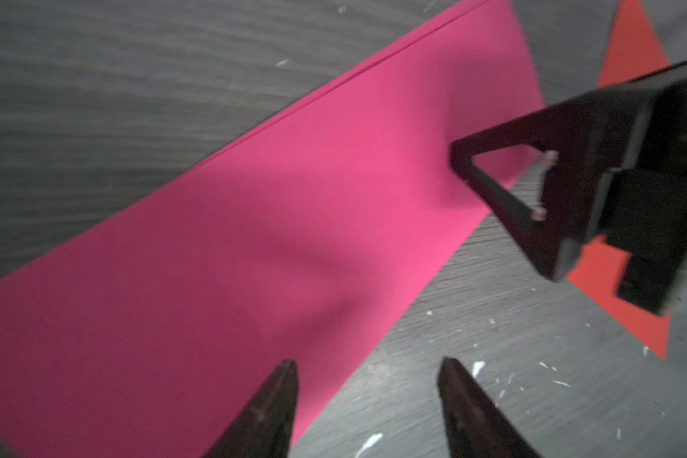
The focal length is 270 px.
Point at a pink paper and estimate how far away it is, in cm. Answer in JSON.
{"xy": [275, 258], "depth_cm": 11.0}
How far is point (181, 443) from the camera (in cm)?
9.4
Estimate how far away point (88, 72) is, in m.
0.086
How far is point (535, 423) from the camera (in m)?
0.182
